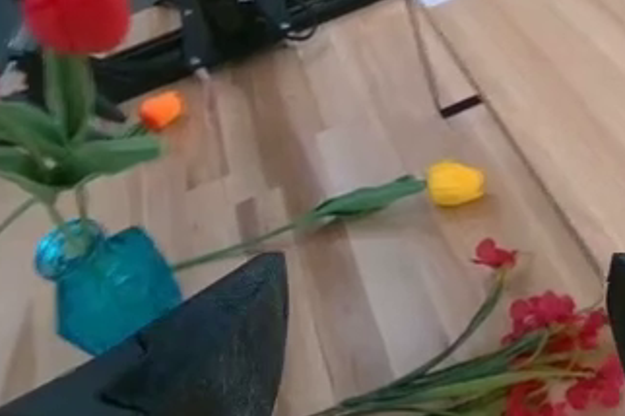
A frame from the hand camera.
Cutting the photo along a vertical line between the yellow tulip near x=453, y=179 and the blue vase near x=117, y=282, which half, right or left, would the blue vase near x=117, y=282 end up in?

Left.

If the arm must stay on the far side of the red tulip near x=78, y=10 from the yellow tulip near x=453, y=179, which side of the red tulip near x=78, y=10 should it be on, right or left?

Left.

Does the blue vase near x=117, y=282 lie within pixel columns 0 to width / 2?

Yes.

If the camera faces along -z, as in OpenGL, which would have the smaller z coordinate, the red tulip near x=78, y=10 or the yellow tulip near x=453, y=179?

The yellow tulip.

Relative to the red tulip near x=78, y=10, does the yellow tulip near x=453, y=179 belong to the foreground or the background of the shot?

The background.

